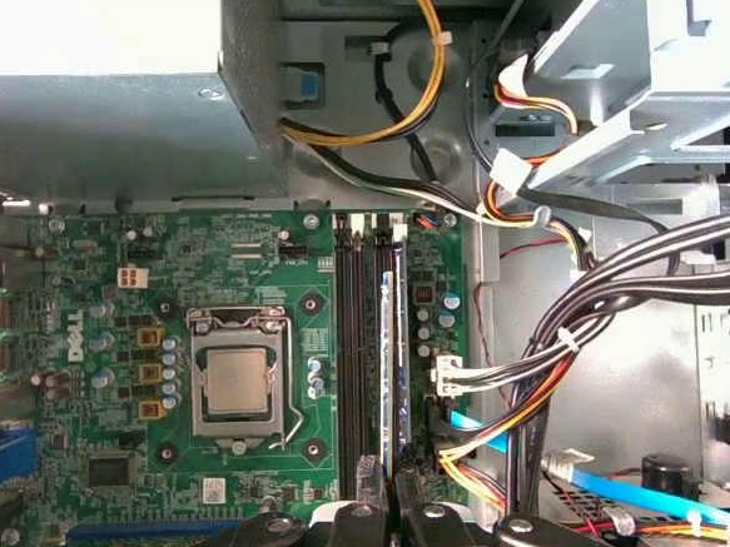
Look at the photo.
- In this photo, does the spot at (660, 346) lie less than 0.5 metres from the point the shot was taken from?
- yes
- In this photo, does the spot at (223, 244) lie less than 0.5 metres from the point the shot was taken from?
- yes
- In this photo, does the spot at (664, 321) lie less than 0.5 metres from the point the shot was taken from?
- yes
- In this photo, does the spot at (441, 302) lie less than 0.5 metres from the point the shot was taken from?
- yes
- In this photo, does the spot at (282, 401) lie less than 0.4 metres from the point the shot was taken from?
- yes
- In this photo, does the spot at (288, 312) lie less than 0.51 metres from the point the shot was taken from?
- yes
